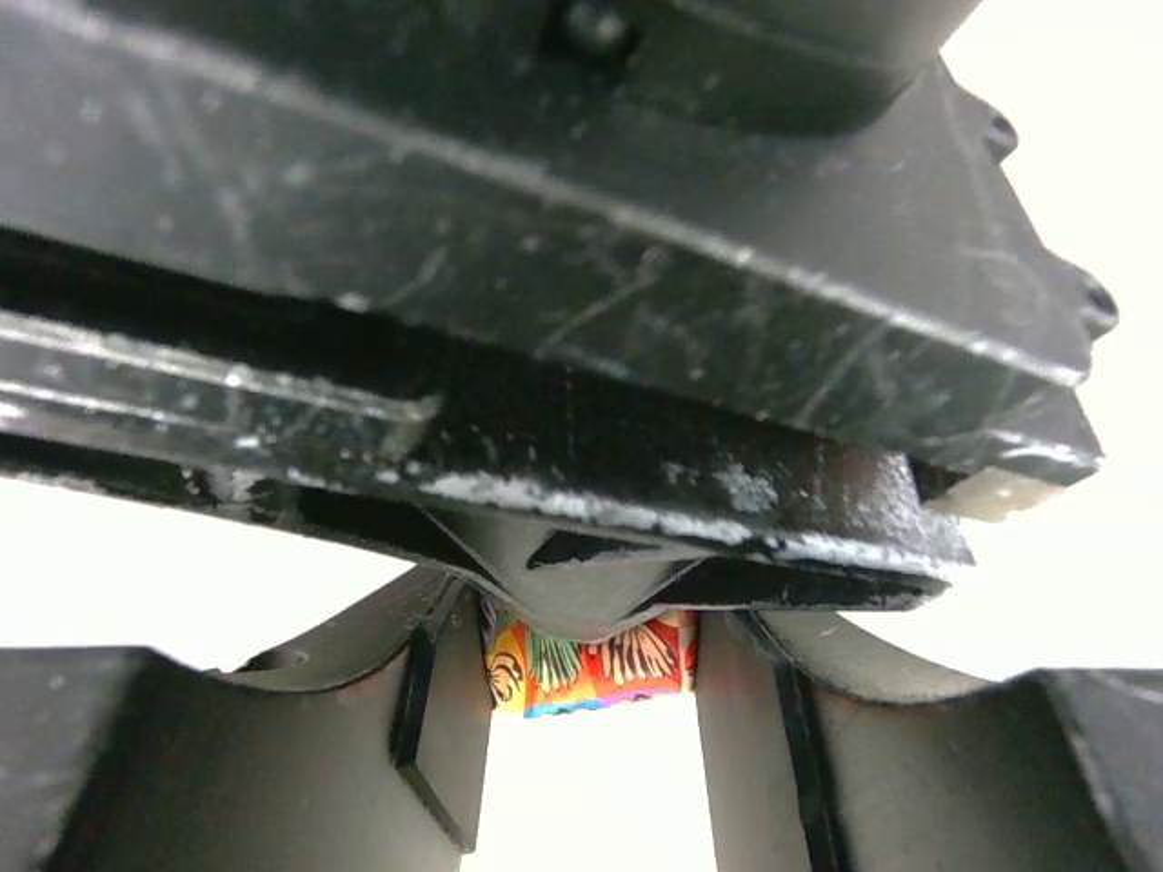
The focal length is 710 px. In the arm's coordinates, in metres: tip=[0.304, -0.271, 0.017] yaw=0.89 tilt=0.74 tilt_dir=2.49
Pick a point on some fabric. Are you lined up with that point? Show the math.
Fabric: pixel (542, 673)
Where the gripper would land if lowered vertically: (596, 523)
Offset right in the picture ≈ -0.008 m
Offset up in the picture ≈ -0.020 m
Picture right, in the arm's axes = (cos(yaw), sin(yaw)) = (cos(0.89), sin(0.89)) = (0.629, 0.777)
Picture up, in the arm's axes = (-sin(yaw), cos(yaw)) = (-0.777, 0.629)
Move = offset right × picture right + offset up × picture up = -0.008 × (0.629, 0.777) + (-0.020) × (-0.777, 0.629) = (0.011, -0.019) m
Goal = tip + move = (0.304, -0.271) + (0.011, -0.019) = (0.315, -0.290) m
Distance to move = √(0.011² + (-0.019)²) = 0.022 m
Lined up (within 0.02 m)? 0.022 ≥ 0.02, so no
